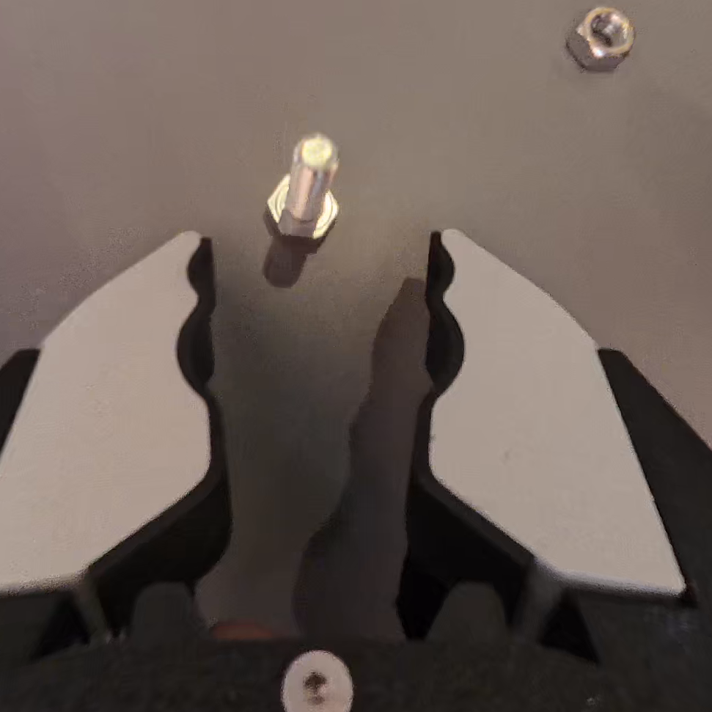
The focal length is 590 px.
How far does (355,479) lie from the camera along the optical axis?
149mm

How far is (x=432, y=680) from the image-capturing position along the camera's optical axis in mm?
54

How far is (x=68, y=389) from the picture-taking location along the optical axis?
0.083m

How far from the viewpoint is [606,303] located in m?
0.165

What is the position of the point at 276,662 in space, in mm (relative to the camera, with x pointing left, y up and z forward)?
(7, -26, 55)

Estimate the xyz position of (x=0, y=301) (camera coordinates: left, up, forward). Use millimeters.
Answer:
(86, 14, 138)

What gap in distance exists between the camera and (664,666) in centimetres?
6.0

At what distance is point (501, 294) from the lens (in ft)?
0.345

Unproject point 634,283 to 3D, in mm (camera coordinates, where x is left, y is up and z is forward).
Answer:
(-77, 22, 167)

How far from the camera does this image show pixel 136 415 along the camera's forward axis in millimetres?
80

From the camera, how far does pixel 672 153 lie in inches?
6.86

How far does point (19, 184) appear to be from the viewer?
0.463ft
